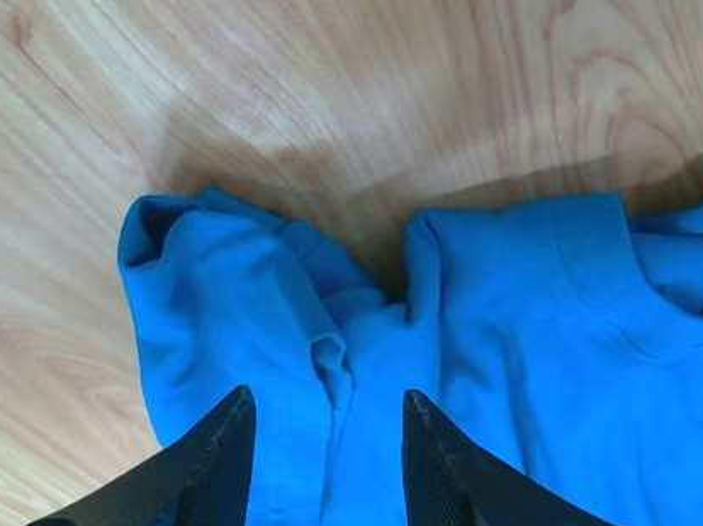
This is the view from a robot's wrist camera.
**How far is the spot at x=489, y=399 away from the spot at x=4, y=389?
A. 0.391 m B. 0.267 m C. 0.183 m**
C

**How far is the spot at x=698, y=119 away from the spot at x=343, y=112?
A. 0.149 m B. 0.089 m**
B

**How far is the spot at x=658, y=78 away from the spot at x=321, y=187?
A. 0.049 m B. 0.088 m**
B

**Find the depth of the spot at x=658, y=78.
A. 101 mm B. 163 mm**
B

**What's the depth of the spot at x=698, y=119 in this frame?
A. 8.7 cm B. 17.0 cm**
B

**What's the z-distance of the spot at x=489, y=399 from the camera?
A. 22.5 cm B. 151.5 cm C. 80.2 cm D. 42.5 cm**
A

